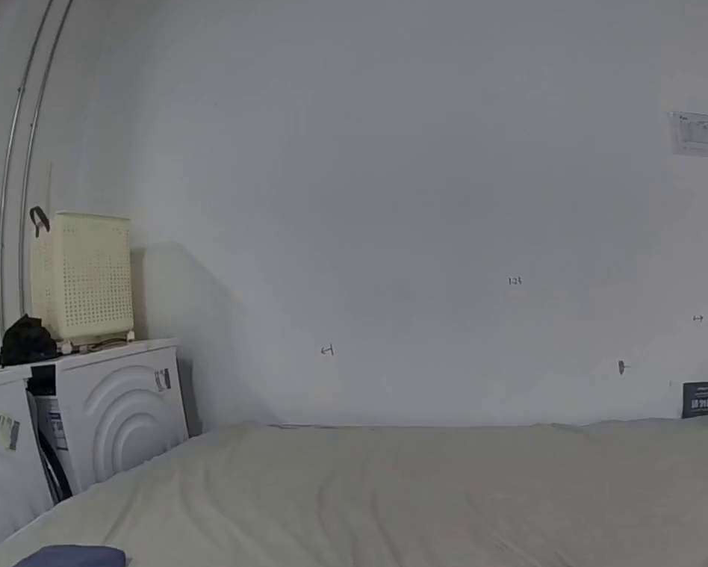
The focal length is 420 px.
What depth would a depth sensor at the camera report for the spot at pixel x=583, y=421? No need to be exact.
114 centimeters.

does the spot at pixel x=311, y=199 sit closer to the lens than the spot at pixel x=639, y=155 does
Reply YES or NO.
NO.

camera to the spot at pixel x=640, y=134 distance pls
No need to be exact.
114 centimeters.

